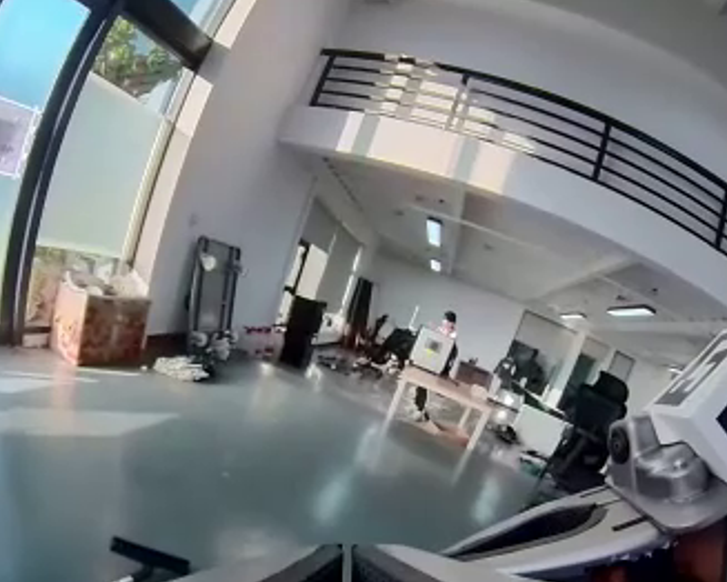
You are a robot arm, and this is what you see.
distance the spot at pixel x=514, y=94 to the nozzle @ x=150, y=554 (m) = 4.6
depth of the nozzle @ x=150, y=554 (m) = 0.7
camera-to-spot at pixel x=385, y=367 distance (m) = 6.5
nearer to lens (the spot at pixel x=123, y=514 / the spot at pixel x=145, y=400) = spot at pixel x=123, y=514
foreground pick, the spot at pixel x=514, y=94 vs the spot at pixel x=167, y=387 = spot at pixel x=167, y=387
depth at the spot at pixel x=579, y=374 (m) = 6.2
